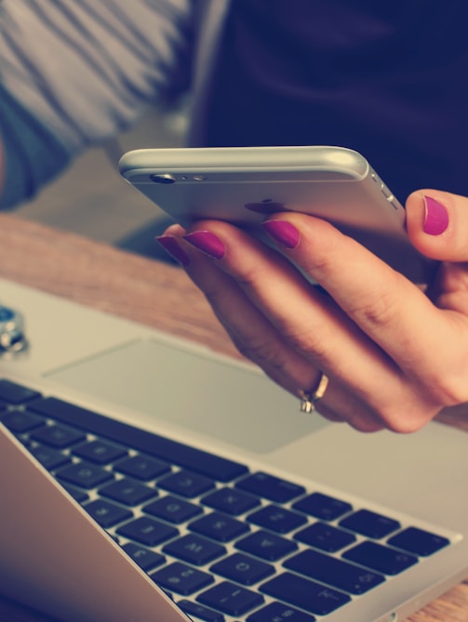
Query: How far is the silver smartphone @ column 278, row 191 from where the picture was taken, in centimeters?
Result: 41.5 cm
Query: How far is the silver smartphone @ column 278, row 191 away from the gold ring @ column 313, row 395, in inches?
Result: 4.3 in
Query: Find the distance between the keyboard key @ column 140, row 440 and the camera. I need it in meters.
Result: 0.497 m
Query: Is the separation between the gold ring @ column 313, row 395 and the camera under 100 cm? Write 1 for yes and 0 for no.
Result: 1
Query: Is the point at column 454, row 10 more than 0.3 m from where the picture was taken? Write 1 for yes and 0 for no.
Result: 1
